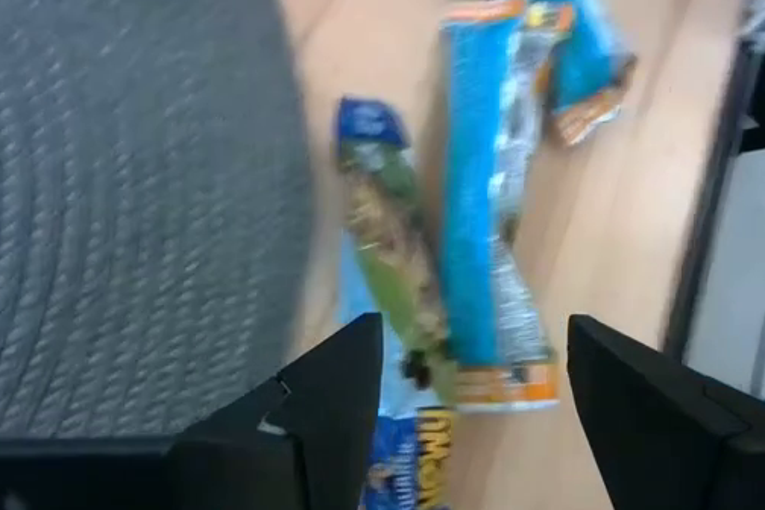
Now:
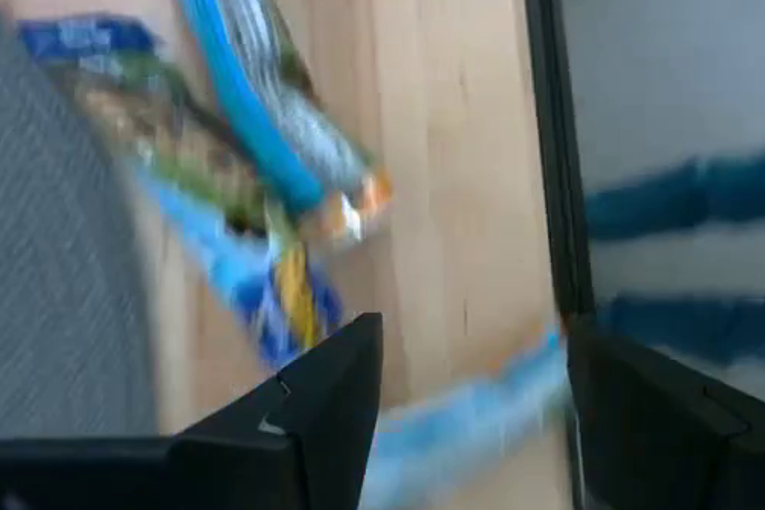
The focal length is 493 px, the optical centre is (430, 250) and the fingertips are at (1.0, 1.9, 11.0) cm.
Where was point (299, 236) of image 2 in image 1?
[455, 395]
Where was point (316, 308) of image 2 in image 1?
[445, 488]
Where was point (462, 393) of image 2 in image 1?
out of view
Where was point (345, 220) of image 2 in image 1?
[502, 397]
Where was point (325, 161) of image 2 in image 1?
[512, 339]
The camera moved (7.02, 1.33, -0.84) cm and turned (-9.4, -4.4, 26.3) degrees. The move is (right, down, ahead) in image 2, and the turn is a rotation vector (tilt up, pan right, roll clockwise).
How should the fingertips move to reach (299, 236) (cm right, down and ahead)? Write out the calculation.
Match in image 1: (455, 395)
Lens distortion: small
With the camera's turn undone = (455, 395) rotated by (9.4, 4.4, -26.3) degrees = (533, 281)
Parallax in x = 533 − 299 = 234 px
Pixels from centre = 533 − 430 = 103 px
Depth = (focal length × move right − pixels from centre × move ahead) ÷ parallax = (493 × 7.02 − 103 × (-0.84)) ÷ 234 = (3460.86 − (-86.52)) ÷ 234 = 3547.38 ÷ 234 = 15.2 cm
Right of the camera = (x − centre x) × depth ÷ focal length = (299 − 430) × 15.2 ÷ 493 = -4.0 cm
Down from the camera = (y − centre y) × depth ÷ focal length = (236 − 250) × 15.2 ÷ 493 = -0.4 cm
From the fingertips = (right, down, depth) − fingertips = (-4.0, -0.4, 15.2) − (1.0, 1.9, 11.0) = (-5.0, -2.3, 4.2) cm
Between the fingers? no
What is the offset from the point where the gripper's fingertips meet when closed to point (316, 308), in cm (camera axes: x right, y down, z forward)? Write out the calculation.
Match in image 1: (445, 488)
Lens distortion: small
With the camera's turn undone = (445, 488) rotated by (9.4, 4.4, -26.3) degrees = (562, 362)
Parallax in x = 562 − 316 = 246 px
Pixels from centre = 562 − 430 = 132 px
Depth = (focal length × move right − pixels from centre × move ahead) ÷ parallax = (493 × 7.02 − 132 × (-0.84)) ÷ 246 = (3460.86 − (-110.88)) ÷ 246 = 3571.74 ÷ 246 = 14.5 cm
Right of the camera = (x − centre x) × depth ÷ focal length = (316 − 430) × 14.5 ÷ 493 = -3.4 cm
Down from the camera = (y − centre y) × depth ÷ focal length = (308 − 250) × 14.5 ÷ 493 = 1.7 cm
From the fingertips = (right, down, depth) − fingertips = (-3.4, 1.7, 14.5) − (1.0, 1.9, 11.0) = (-4.4, -0.2, 3.5) cm
Between the fingers? no
